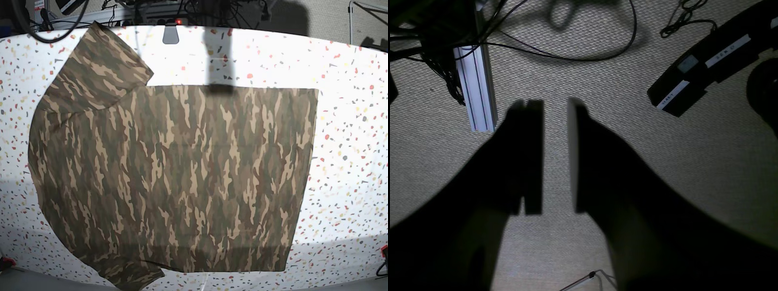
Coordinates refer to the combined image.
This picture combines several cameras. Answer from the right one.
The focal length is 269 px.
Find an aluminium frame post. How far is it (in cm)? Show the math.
Position in the image: (479, 89)
Endpoints: (462, 91), (492, 86)
Apparent span = √((492 − 462)² + (91 − 86)²) = 30 px
Physical span ≈ 7.7 cm
Distance from the camera = focal length × physical span / apparent span = 269 × 7.7 / 30 = 69.0 cm
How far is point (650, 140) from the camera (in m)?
0.790
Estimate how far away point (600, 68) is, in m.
0.654
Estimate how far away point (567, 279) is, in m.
1.369
